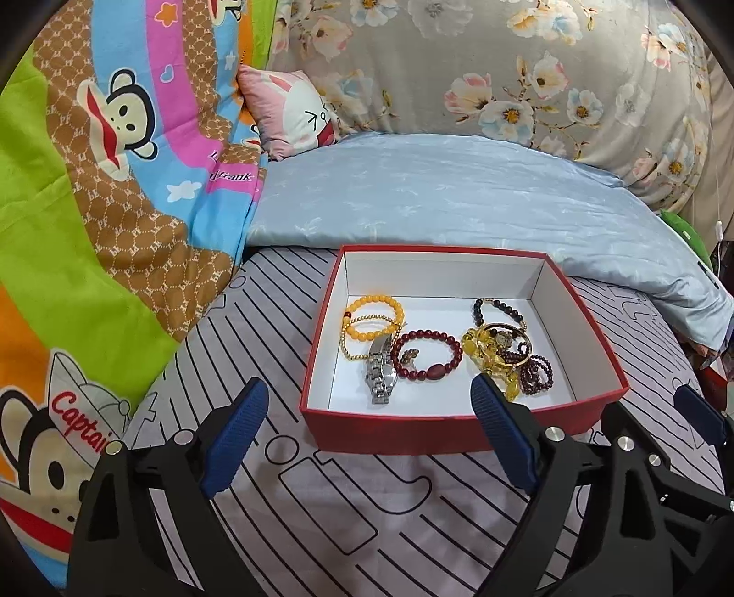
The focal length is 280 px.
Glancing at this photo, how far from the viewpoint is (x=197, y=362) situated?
24.2 centimetres

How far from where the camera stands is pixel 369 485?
0.163 meters

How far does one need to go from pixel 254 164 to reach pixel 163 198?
9.38 inches

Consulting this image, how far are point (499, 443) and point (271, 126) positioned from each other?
902 mm

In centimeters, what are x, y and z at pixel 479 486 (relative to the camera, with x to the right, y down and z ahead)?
(7.9, 13.2, 15.5)

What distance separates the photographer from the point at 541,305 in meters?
0.281

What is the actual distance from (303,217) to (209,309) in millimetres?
193

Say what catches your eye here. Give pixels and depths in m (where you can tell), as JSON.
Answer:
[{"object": "small pink pillow", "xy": [294, 110], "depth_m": 0.716}, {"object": "floral duvet", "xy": [505, 69]}, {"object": "red box", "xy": [390, 430], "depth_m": 0.148}, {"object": "cartoon monkey blanket", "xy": [92, 184]}, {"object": "folded light blue quilt", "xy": [459, 193], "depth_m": 0.492}, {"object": "silver watch", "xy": [381, 372], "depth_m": 0.225}]

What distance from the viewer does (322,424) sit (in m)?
0.150

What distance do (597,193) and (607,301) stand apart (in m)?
0.632

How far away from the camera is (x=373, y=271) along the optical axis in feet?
0.977

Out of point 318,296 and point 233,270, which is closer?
point 318,296

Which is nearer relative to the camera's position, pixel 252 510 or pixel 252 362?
pixel 252 510

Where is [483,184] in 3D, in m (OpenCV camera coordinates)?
(0.254, -0.247, 0.543)

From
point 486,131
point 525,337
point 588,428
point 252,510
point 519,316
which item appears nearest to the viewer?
point 252,510

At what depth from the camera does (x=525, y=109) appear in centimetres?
76.3

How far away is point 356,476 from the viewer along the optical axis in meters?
0.169

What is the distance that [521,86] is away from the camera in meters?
0.693
